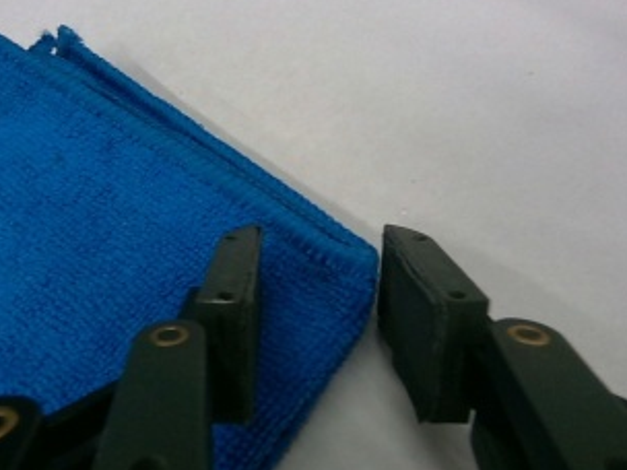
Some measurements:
Along the camera's viewing axis, point (199, 277) is 9 centimeters out.
Point (592, 203) lies at a distance from point (93, 269) of about 12 centimeters.
The estimated distance from point (1, 182) to point (36, 258) is 5 centimeters.
As far as I can tell, point (5, 359) is 9 centimeters from the camera.
From where the picture was taken, point (1, 182) is about 13 centimeters away.
The camera sees point (592, 203) at a depth of 12 centimeters.
For point (93, 269) versus point (471, 295), closer to the camera is point (471, 295).
From point (471, 295) to point (199, 277) it is 5 centimeters.
